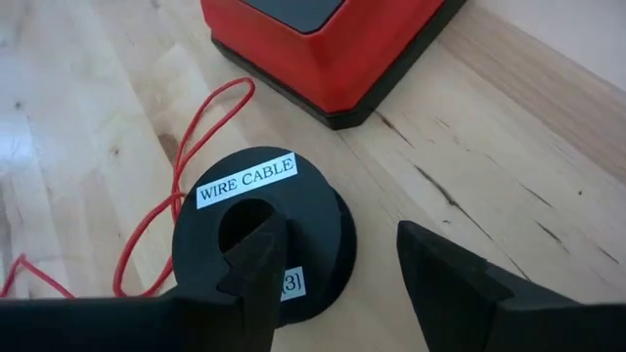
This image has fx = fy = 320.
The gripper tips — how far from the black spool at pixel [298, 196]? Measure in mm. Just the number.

20

